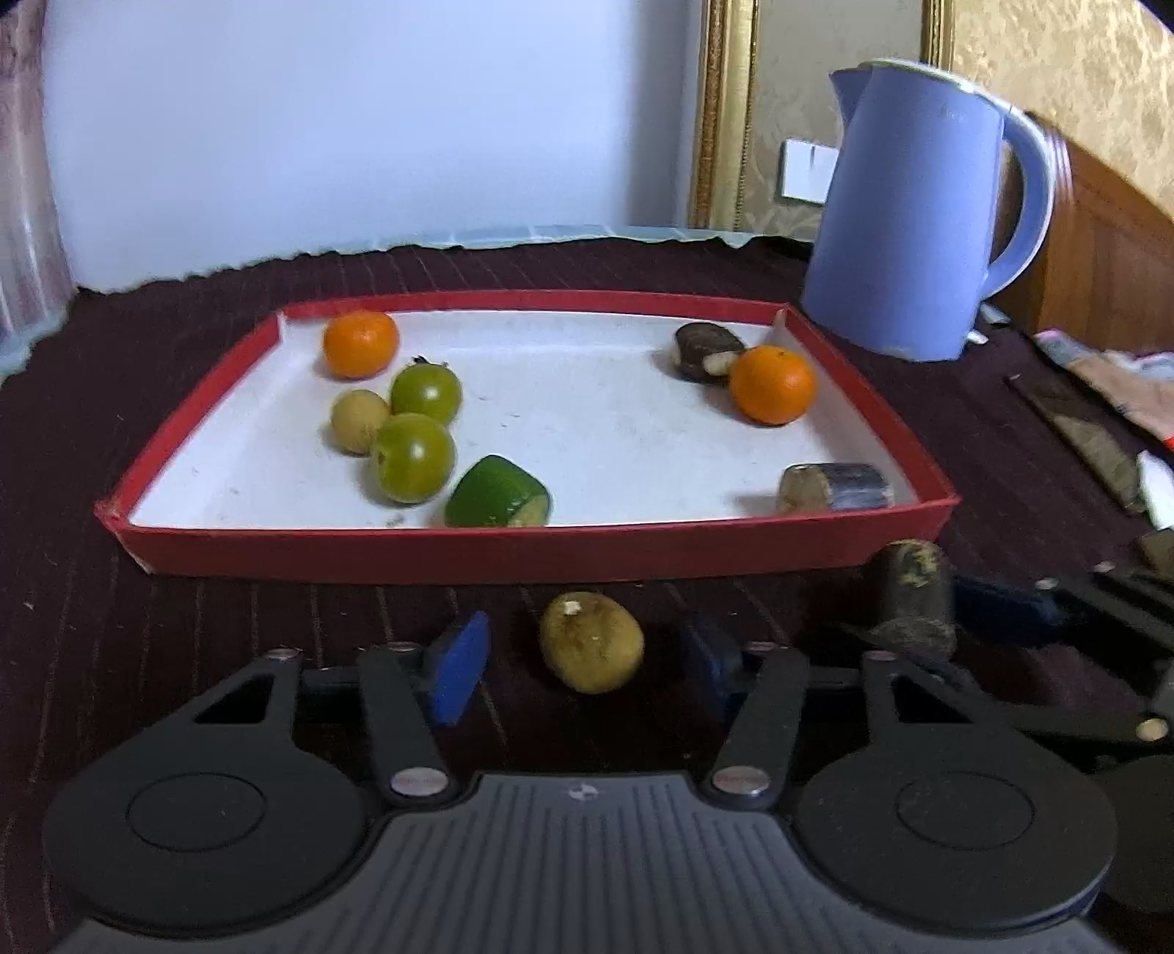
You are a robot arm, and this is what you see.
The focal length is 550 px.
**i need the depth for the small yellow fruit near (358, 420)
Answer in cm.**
about 22 cm

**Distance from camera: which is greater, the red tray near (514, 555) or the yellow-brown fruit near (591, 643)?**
the red tray

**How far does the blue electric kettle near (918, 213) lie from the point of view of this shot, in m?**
about 0.30 m

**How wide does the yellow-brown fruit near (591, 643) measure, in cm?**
about 3 cm

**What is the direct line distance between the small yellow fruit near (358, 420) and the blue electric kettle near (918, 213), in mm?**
about 381 mm

